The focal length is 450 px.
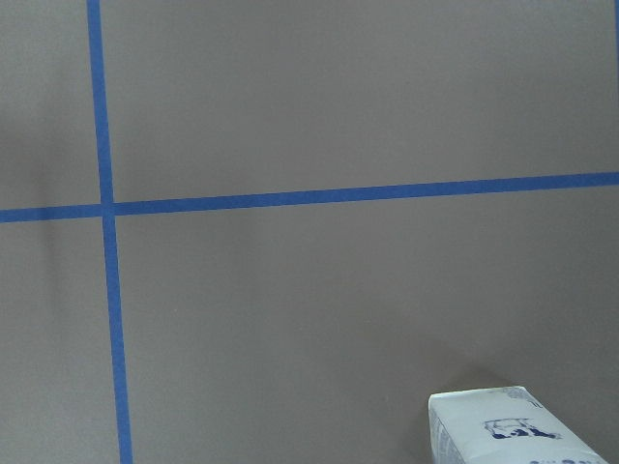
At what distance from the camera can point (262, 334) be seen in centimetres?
35.0

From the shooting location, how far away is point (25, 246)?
0.352 metres

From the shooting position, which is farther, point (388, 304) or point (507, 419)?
point (388, 304)

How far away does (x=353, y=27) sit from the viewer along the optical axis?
0.341 meters

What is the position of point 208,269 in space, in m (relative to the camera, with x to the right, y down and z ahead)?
(-0.079, 0.027, 0.350)

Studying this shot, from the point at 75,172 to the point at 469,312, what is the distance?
1.060 ft

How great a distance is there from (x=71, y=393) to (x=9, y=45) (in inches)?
10.90

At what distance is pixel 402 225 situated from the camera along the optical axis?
0.345 m

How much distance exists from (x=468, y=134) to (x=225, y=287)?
0.721ft

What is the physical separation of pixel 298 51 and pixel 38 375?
0.325 metres

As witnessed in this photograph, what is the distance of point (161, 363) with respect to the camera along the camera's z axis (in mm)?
352

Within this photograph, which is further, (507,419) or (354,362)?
(354,362)

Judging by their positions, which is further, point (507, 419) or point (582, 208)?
point (582, 208)

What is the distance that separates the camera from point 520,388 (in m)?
0.342

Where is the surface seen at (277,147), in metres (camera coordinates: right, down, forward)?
(-0.025, -0.067, 0.345)

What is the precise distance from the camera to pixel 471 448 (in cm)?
26.5

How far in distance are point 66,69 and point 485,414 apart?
39.6cm

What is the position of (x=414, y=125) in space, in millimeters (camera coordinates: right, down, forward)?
(79, -83, 342)

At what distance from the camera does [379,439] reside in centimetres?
35.0

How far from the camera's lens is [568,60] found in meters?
0.338
